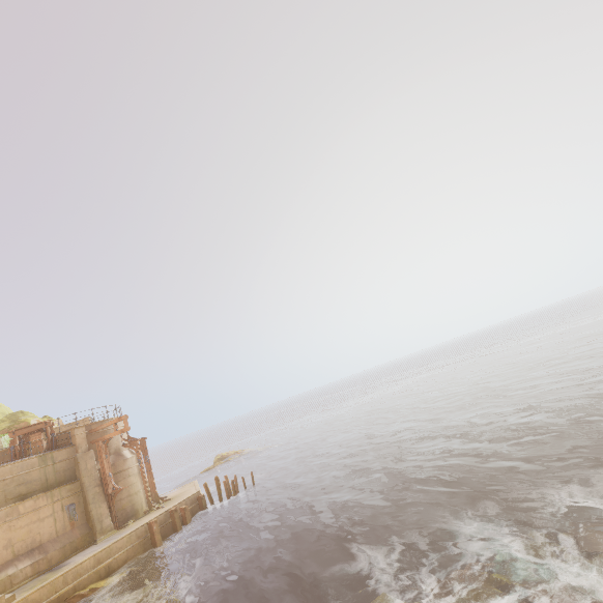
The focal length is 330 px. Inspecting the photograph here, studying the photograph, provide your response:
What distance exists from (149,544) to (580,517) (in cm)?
2182

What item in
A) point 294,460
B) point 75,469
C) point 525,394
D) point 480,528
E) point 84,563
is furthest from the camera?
point 294,460

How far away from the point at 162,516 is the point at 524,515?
20.5 meters

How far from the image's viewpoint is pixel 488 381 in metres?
41.8

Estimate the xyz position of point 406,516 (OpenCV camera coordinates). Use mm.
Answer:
(4728, 9716, 14545)

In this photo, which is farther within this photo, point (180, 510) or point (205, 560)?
point (180, 510)

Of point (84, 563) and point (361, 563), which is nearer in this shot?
point (361, 563)

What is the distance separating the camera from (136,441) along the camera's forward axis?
23817 millimetres

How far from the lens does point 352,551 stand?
1321 centimetres

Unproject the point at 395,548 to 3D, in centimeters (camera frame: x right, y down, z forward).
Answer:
(360, 951, 1236)

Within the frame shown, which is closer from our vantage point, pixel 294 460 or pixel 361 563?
pixel 361 563

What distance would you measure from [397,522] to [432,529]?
6.44ft

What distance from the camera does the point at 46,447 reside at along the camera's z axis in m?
20.6

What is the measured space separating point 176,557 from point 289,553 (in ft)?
29.7

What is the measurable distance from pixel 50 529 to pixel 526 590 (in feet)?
74.7

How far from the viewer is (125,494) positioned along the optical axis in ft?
72.4

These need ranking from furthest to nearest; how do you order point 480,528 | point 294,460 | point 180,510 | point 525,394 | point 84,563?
point 294,460, point 525,394, point 180,510, point 84,563, point 480,528

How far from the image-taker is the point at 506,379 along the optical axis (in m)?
39.0

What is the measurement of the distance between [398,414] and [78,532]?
110 feet

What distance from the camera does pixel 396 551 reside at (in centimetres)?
1214

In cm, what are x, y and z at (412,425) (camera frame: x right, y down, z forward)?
(1105, 1243, 3240)

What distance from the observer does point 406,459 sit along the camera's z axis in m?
22.5

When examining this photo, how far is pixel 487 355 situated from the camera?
77.5 m
